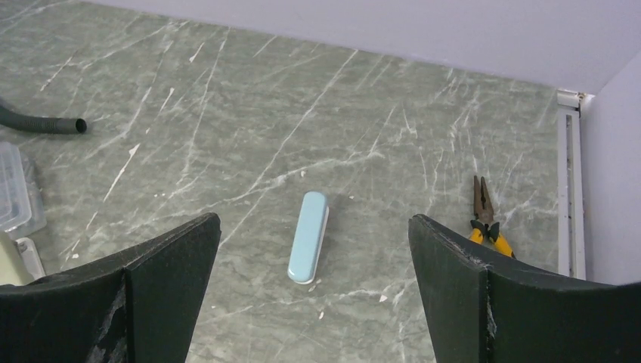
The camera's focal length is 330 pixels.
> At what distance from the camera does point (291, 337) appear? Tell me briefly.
That's 0.372 m.
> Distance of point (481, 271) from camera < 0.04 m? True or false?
False
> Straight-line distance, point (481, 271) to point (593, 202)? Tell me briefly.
~0.494 m
